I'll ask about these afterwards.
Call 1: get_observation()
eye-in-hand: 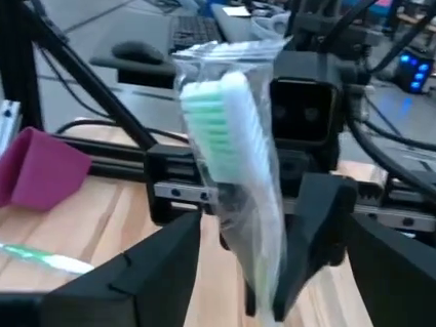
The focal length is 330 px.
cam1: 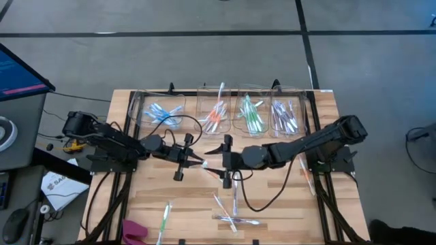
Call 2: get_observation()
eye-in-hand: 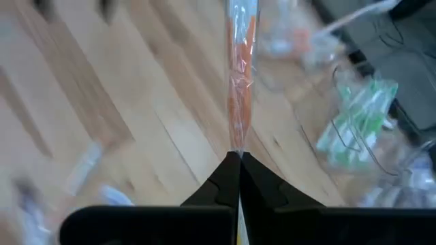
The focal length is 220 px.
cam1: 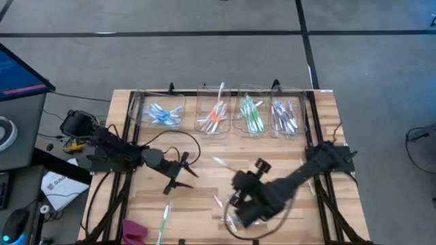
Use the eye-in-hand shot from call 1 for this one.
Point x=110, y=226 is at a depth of 18 inches.
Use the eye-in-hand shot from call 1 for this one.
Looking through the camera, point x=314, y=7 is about 13 inches away.
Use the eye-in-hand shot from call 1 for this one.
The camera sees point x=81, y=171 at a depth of 20 inches.
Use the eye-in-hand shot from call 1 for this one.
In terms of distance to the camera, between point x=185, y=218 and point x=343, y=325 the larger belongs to point x=343, y=325.
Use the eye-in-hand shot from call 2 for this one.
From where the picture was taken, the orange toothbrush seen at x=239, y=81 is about 5 inches away.
